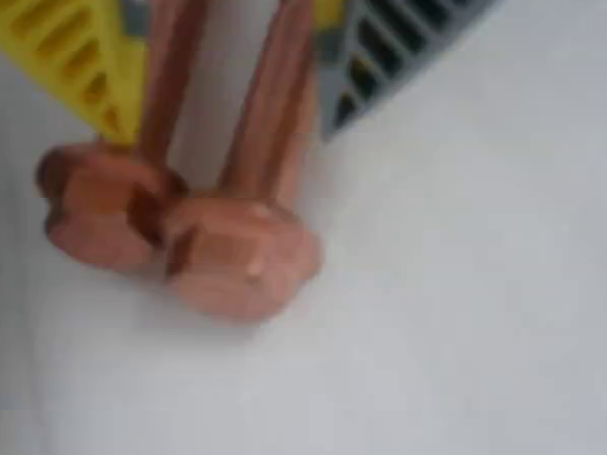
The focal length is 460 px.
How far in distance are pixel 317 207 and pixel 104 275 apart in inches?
2.43

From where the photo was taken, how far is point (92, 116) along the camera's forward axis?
3.31 inches

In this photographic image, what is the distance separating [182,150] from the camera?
0.12m

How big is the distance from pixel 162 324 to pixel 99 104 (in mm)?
72

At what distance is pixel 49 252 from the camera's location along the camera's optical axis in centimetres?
12.2

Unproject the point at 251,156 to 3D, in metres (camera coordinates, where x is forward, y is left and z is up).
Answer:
(0.102, 0.011, 0.016)

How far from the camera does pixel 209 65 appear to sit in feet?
0.39

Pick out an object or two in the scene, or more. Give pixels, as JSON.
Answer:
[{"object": "white sheet", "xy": [472, 323]}]

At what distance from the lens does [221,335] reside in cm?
14.0

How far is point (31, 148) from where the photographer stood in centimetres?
11.4

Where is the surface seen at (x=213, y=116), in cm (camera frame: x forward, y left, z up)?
(12.2, 2.4, 2.9)

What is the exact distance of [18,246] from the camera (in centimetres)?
12.0

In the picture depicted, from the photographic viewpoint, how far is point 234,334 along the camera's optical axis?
141 millimetres

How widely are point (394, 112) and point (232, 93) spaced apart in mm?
44

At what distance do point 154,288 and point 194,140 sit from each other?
0.141 feet
